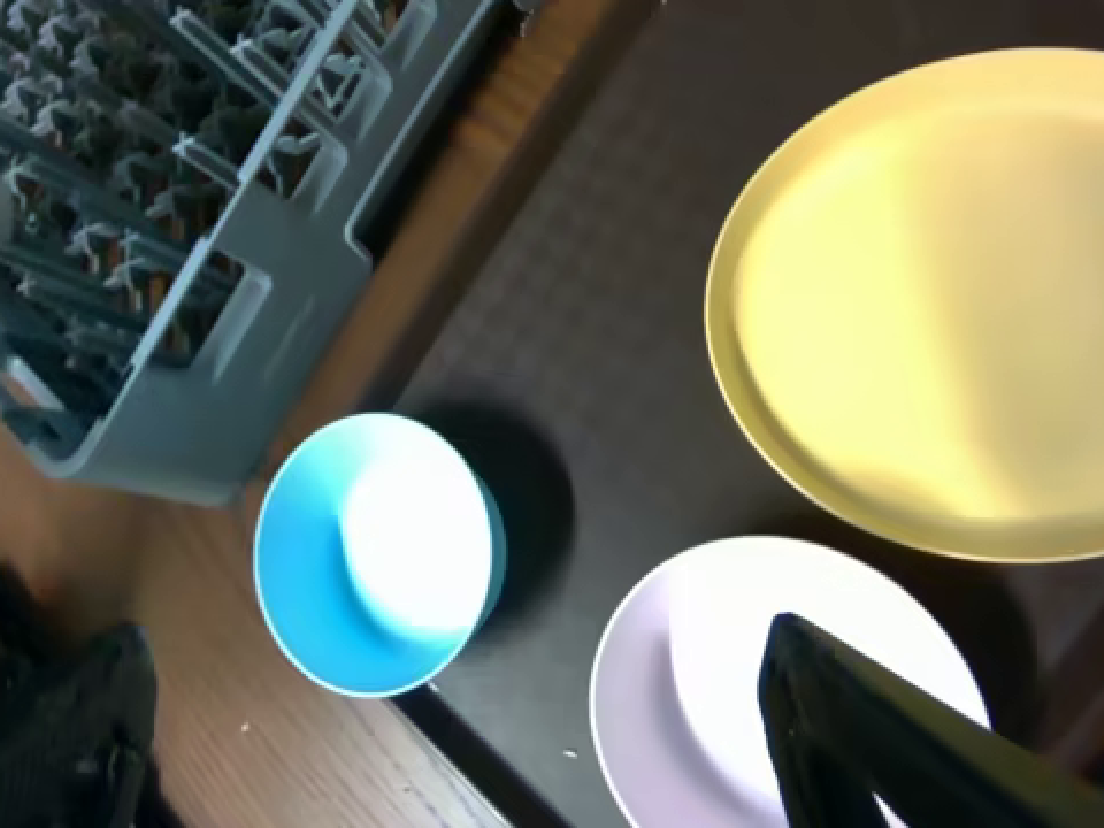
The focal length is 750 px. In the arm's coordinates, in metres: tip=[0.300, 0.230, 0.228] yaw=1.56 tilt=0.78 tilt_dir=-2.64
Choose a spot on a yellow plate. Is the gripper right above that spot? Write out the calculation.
Yellow plate: at (946, 300)
Going straight down, the gripper lands at: (698, 619)
Error right in the picture ~ 0.098 m
Error up in the picture ~ 0.118 m
Picture right, in the arm's axes = (cos(yaw), sin(yaw)) = (cos(1.56), sin(1.56)) = (0.011, 1.000)
Picture up, in the arm's axes = (-sin(yaw), cos(yaw)) = (-1.000, 0.011)
Move = error right * picture right + error up * picture up = 0.098 * (0.011, 1.000) + 0.118 * (-1.000, 0.011) = (-0.117, 0.099) m
Goal = tip + move = (0.300, 0.230) + (-0.117, 0.099) = (0.183, 0.329) m
Distance to move = sqrt((-0.117)**2 + 0.099**2) = 0.153 m
Lined up (within 0.02 m)? 0.153 >= 0.02, so no
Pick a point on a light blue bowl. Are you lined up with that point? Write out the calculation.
Light blue bowl: at (380, 532)
Going straight down, the gripper lands at: (698, 619)
Error right in the picture ~ -0.147 m
Error up in the picture ~ 0.038 m
Picture right, in the arm's axes = (cos(yaw), sin(yaw)) = (cos(1.56), sin(1.56)) = (0.011, 1.000)
Picture up, in the arm's axes = (-sin(yaw), cos(yaw)) = (-1.000, 0.011)
Move = error right * picture right + error up * picture up = -0.147 * (0.011, 1.000) + 0.038 * (-1.000, 0.011) = (-0.040, -0.147) m
Goal = tip + move = (0.300, 0.230) + (-0.040, -0.147) = (0.260, 0.083) m
Distance to move = sqrt((-0.040)**2 + (-0.147)**2) = 0.152 m
Lined up (within 0.02 m)? 0.152 >= 0.02, so no
